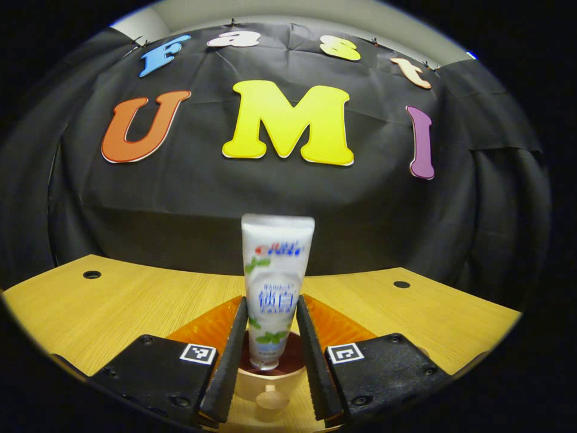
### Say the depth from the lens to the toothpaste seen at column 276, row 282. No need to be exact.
0.10 m

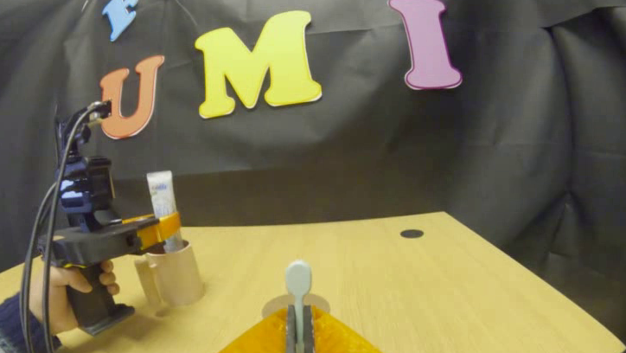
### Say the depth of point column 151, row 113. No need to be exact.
0.74 m

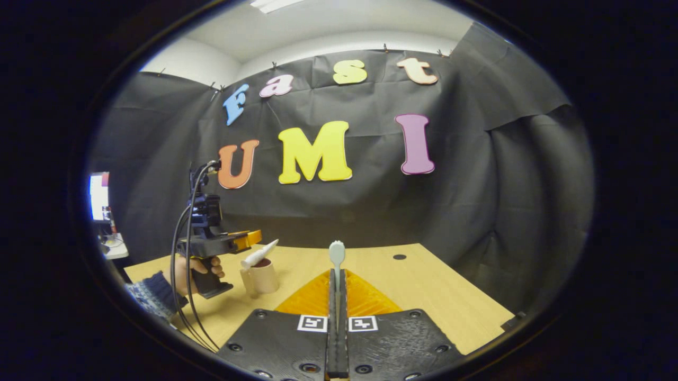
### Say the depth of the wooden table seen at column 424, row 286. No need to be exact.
0.34 m

